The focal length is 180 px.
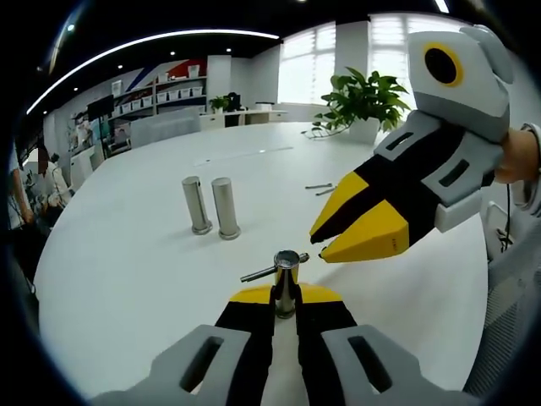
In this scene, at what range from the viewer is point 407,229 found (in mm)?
67

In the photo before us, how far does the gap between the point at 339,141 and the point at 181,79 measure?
4.881 metres

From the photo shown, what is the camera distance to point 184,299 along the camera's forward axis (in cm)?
12.2

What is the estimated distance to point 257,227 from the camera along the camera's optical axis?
209 millimetres

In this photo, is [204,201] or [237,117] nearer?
[204,201]

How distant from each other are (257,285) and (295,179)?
0.733 ft

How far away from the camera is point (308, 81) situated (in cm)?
285.8

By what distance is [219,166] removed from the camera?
0.378m

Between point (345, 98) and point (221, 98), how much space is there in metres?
2.956

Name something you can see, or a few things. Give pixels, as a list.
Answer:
- cotter pin (259, 272)
- worktop (128, 254)

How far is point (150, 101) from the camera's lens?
10.093 feet

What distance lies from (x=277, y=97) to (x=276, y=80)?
1.529ft

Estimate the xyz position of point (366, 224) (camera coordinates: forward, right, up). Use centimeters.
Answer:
(8.1, 4.1, -0.9)

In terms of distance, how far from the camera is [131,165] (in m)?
0.426

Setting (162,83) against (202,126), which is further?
(162,83)

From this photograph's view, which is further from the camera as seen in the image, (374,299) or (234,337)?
(374,299)

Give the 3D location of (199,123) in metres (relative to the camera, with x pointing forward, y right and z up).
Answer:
(0.872, -0.478, 0.479)

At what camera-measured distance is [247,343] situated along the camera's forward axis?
0.051 metres
